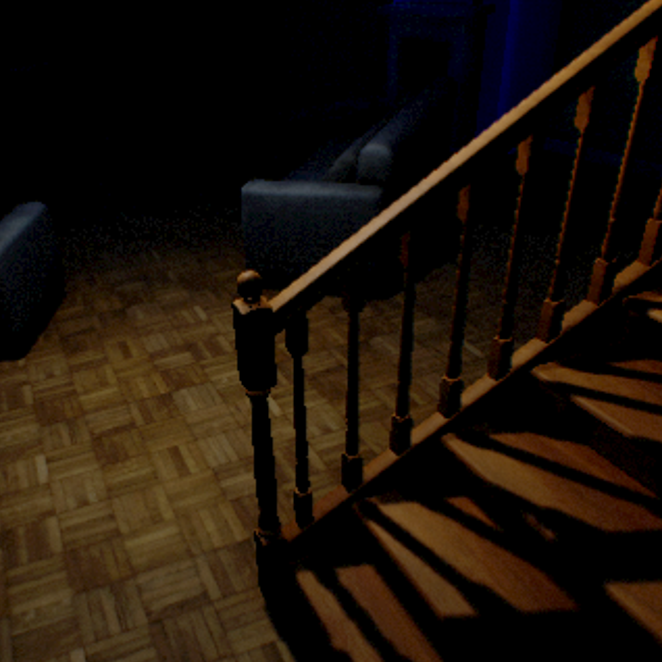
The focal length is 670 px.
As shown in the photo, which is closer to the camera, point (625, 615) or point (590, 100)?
point (625, 615)

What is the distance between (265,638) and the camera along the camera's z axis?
230 centimetres

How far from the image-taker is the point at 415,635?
214cm

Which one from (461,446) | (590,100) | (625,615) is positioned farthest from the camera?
(461,446)

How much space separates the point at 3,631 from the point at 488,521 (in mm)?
1813

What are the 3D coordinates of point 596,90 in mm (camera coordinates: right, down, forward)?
(718, -666, 2122)

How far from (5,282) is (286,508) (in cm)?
225

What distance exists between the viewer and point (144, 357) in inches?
160

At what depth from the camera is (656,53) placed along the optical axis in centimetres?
217

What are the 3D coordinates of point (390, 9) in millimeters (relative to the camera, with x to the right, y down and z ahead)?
(563, -3531, 7960)

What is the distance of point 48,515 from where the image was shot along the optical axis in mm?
2808

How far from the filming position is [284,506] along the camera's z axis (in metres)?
2.90

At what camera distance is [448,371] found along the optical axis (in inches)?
93.3

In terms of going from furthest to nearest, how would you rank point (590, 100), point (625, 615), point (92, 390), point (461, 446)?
point (92, 390)
point (461, 446)
point (590, 100)
point (625, 615)

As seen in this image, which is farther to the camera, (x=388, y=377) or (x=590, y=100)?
(x=388, y=377)

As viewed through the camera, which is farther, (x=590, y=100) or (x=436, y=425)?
(x=436, y=425)

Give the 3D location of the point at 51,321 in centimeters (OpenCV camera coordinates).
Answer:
(-201, -7, 451)

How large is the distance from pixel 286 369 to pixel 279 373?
0.06 m

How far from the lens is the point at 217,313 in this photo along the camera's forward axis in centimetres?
457

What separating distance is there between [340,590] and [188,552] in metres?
0.71

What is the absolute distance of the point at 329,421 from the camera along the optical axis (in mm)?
3459

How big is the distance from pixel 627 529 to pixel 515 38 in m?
6.12

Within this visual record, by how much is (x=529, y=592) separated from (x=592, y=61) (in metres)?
1.52
